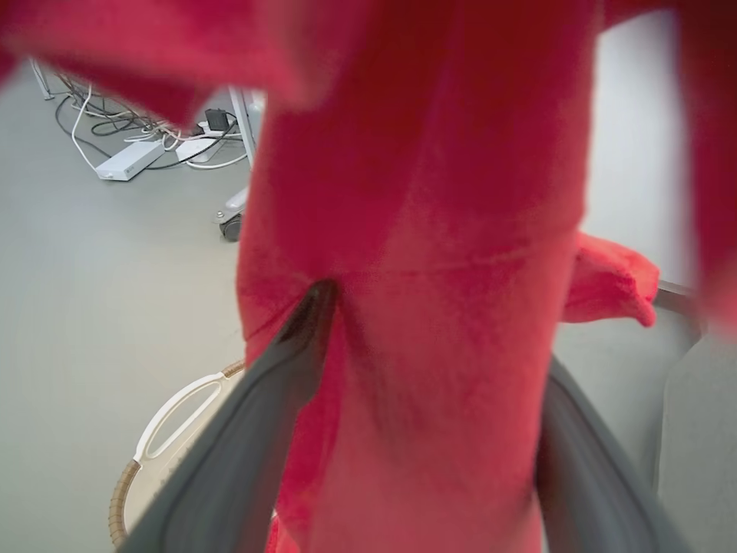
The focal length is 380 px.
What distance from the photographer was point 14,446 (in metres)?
0.58

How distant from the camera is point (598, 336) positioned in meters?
0.63

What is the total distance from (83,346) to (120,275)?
17.8cm

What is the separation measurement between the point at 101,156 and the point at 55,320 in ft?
2.31

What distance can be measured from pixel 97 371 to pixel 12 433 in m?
0.13

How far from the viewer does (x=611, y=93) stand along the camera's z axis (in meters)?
0.48

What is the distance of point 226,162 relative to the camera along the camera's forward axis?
116.4 cm

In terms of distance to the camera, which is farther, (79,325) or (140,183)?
(140,183)

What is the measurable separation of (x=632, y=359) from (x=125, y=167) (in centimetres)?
133.2

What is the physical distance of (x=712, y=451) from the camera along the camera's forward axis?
0.29 metres

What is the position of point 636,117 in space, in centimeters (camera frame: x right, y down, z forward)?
(37.7, -22.7, 48.1)

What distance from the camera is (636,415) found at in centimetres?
52.5

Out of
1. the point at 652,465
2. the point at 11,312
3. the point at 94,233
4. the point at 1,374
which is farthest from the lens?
the point at 94,233

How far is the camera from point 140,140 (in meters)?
1.27

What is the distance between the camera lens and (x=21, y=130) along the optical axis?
143.4 cm

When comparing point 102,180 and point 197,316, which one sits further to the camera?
point 102,180

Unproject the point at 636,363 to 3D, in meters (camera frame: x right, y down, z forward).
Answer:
(0.458, 0.150, 0.587)
